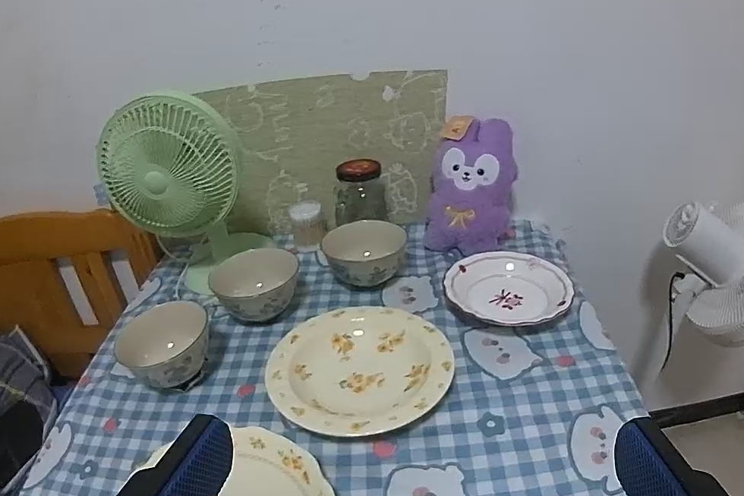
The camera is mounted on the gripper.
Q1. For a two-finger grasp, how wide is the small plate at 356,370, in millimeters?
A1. 203 millimeters

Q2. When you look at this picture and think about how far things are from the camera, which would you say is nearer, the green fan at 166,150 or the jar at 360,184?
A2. The green fan

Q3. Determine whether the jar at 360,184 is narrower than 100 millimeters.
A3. Yes

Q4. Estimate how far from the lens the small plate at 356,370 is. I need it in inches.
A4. 20.7 inches

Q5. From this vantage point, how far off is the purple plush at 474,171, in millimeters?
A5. 694 millimeters

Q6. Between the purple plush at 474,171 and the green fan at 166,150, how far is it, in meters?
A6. 0.441 meters

